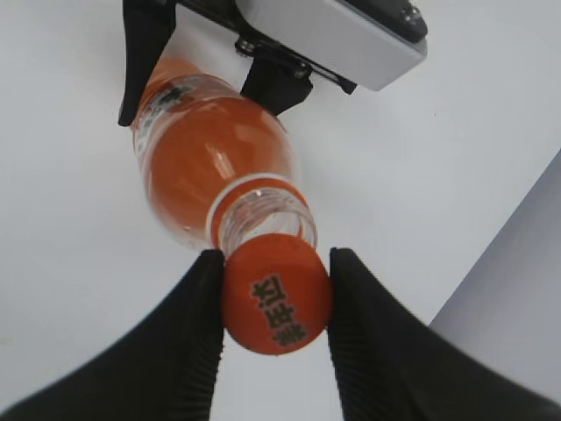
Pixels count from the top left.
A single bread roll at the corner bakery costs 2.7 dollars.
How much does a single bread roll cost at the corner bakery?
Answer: A single bread roll costs 2.7 dollars.
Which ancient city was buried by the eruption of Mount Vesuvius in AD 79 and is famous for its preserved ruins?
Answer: Pompeii
I'd like the distance from the camera to the bottle at (x=210, y=171).
Answer: 5.9 inches.
I'd like the distance from the camera to the cap at (x=276, y=305).
Answer: 4.1 inches.
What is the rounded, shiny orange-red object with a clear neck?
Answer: It is a bottle.
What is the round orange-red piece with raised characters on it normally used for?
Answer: closing a container
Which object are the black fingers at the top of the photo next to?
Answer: the orange bottle
The surface at (x=420, y=57) is how far from the bottle at (x=210, y=171)?
Answer: 3.6 inches.
